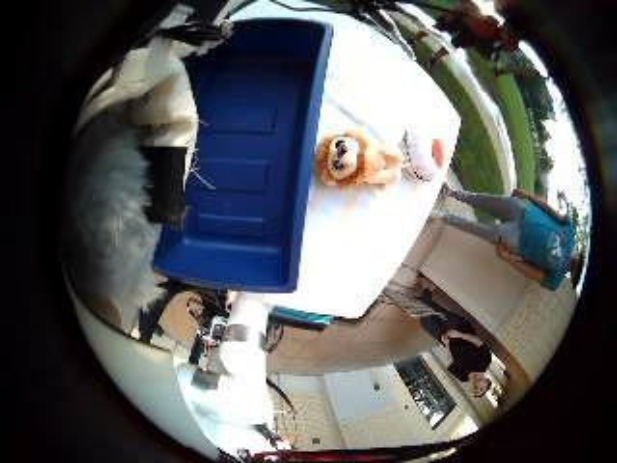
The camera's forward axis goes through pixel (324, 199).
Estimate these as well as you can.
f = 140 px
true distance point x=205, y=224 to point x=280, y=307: 12.9 inches
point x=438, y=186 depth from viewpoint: 12.6 inches
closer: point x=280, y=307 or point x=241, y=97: Point x=241, y=97
